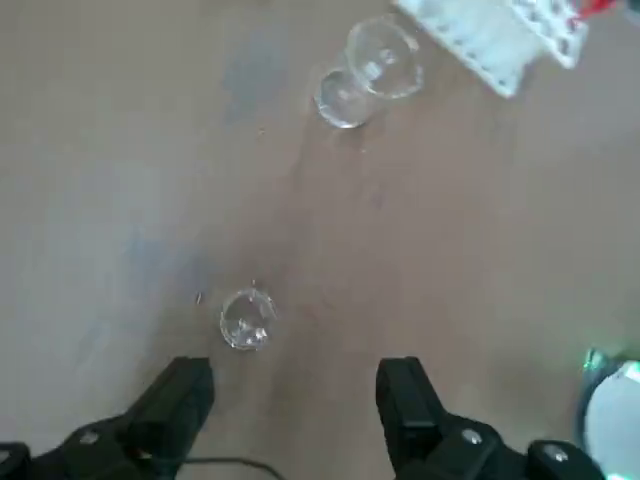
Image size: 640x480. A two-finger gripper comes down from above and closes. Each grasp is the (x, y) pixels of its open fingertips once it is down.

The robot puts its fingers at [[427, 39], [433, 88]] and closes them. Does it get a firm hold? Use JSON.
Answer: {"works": false, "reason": "misses"}

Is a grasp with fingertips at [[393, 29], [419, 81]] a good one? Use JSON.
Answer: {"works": false, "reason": "slips"}

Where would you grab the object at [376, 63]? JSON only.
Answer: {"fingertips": [[339, 42], [378, 111]]}

